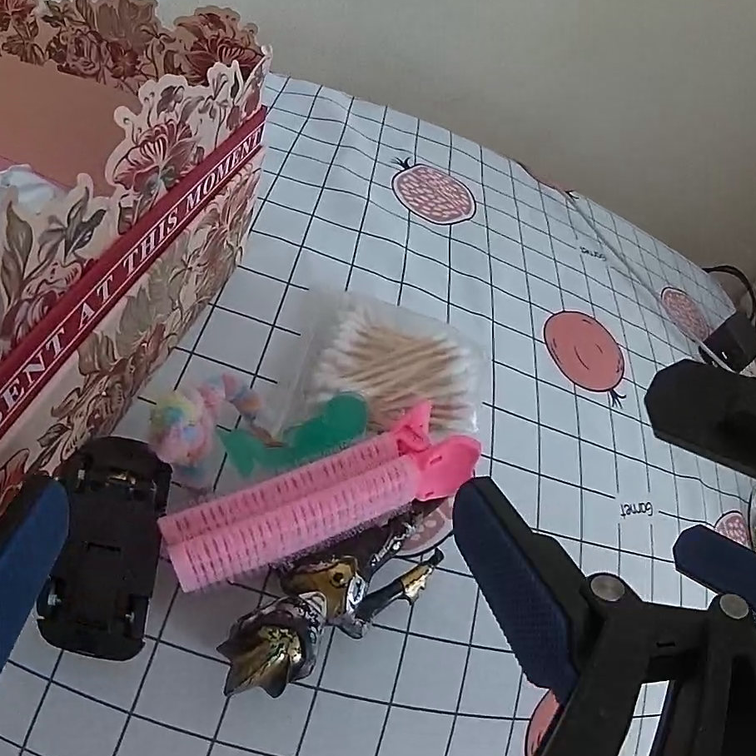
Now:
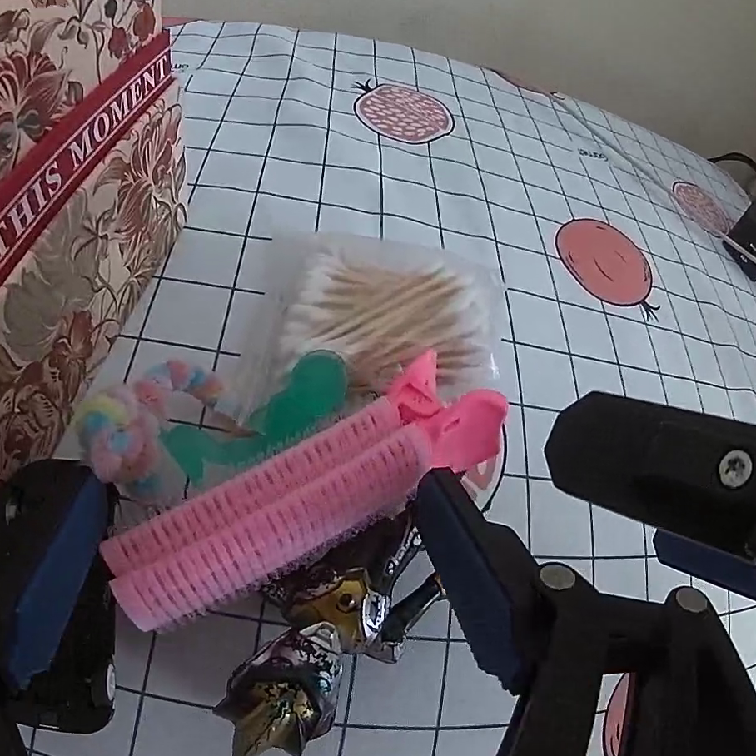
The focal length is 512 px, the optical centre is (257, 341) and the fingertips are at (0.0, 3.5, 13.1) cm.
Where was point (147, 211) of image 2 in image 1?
[219, 251]
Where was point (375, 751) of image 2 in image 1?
[338, 714]
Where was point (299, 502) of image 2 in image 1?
[316, 503]
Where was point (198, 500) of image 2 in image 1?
[242, 493]
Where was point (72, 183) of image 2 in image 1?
[182, 225]
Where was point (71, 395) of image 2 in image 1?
[134, 389]
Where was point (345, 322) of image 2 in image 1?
[366, 370]
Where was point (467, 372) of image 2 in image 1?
[453, 423]
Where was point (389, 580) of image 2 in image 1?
[370, 571]
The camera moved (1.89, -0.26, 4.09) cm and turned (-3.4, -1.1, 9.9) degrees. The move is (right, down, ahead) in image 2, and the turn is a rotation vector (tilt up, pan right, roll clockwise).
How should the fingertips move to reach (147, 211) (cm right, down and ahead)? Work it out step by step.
Same point in image 1: (219, 251)
Lens distortion: small
Corrected for the turn = (219, 251) rotated by (3.4, 1.1, -9.9) degrees = (211, 227)
Disparity in x = 211 - 147 = 64 px
Pixels from centre = 211 - 257 = -46 px
Depth = (focal length · move right - pixels from centre · move ahead) / disparity = (512 · 1.89 - (-46) · 4.09) / 64 = (967.68 - (-188.14)) / 64 = 1155.82 / 64 = 18.1 cm
Right of the camera ≈ -4.0 cm
Down from the camera ≈ -4.8 cm
From the fingertips = (right, down, depth) - fingertips = (-4.0, -4.8, 18.1) - (0.0, 3.5, 13.1) = (-4.0, -8.3, 5.0) cm
Between the fingers? no
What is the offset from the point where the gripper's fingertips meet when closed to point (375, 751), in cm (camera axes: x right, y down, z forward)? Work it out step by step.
Same point in image 1: (338, 714)
Lens distortion: too large to triangulate
Estimated depth ≈ 11.1 cm
Right of the camera ≈ 3.5 cm
Down from the camera ≈ 12.0 cm
From the fingertips = (right, down, depth) - fingertips = (3.5, 12.0, 11.1) - (0.0, 3.5, 13.1) = (3.5, 8.5, -2.0) cm
Between the fingers? no
